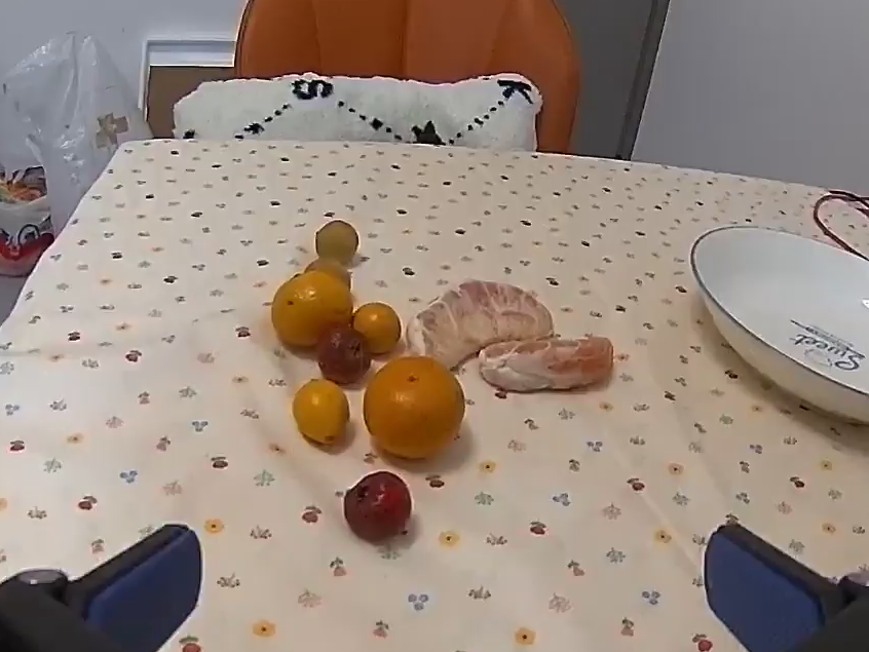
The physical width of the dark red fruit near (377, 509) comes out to 1.0 inches.
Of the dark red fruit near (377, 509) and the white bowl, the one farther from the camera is the white bowl.
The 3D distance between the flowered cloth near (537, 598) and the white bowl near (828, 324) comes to 12.9 inches.
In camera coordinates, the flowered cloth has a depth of 10.6 inches.
